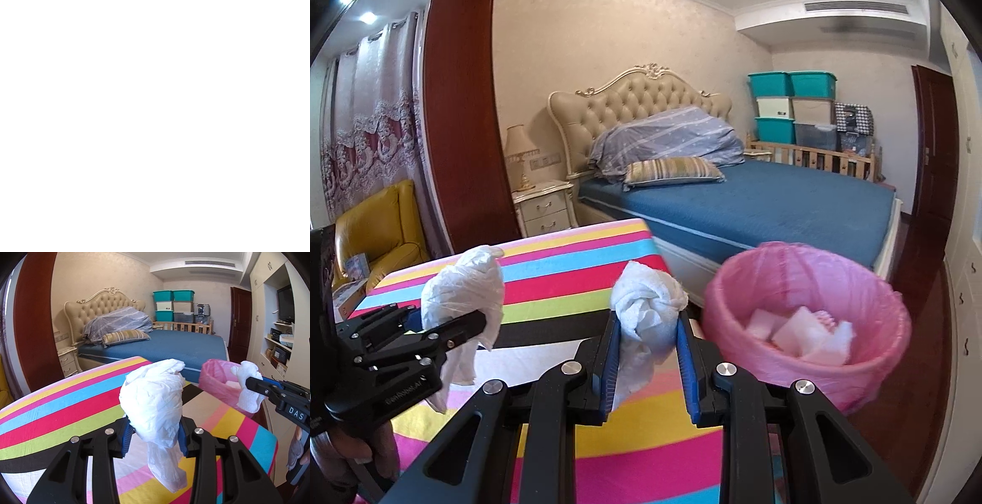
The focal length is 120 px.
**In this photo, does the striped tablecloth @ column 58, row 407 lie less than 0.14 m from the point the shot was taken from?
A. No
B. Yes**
A.

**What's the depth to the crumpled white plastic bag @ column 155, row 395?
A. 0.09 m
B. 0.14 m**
A.

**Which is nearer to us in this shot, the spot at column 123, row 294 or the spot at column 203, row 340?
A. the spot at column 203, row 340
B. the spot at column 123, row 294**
A.

